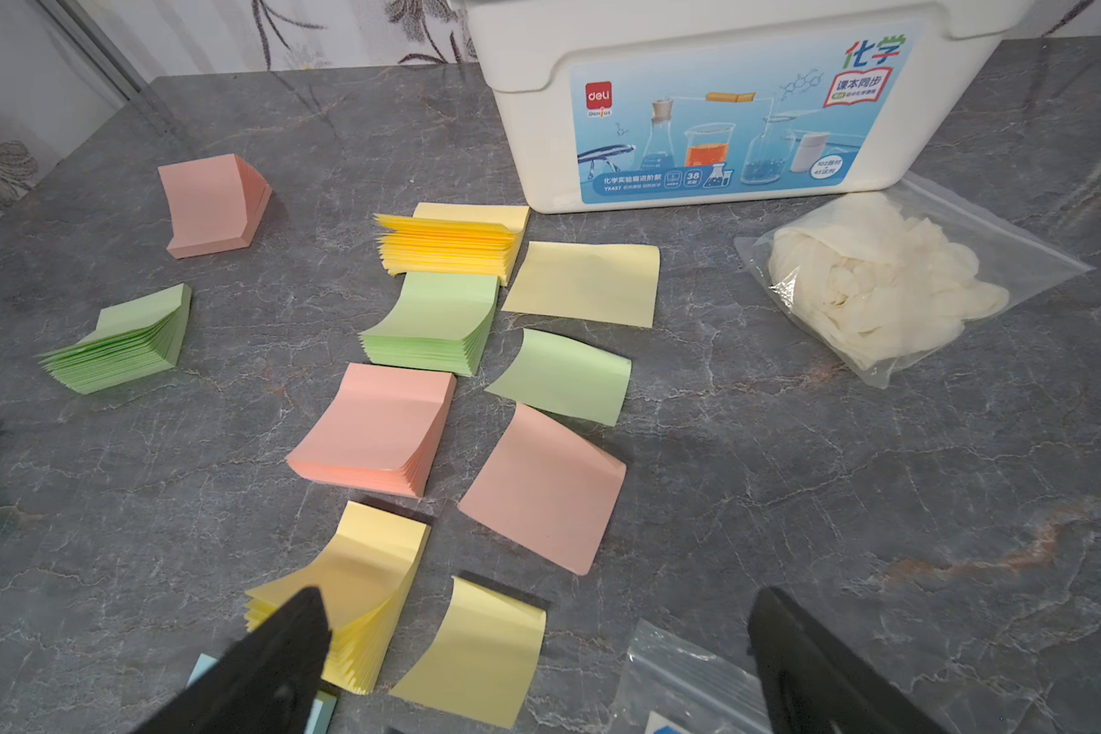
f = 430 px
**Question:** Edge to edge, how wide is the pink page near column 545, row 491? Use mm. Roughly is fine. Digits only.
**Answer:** 76

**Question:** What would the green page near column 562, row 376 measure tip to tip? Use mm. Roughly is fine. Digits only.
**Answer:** 77

